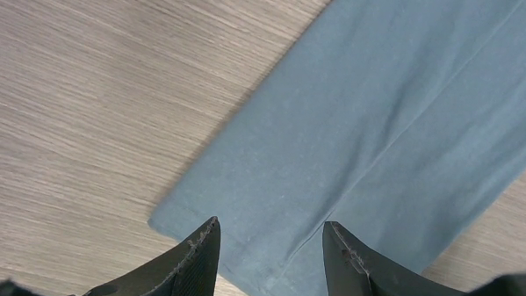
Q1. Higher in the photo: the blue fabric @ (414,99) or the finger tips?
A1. the blue fabric @ (414,99)

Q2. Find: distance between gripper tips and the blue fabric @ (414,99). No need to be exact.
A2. 0.20 metres

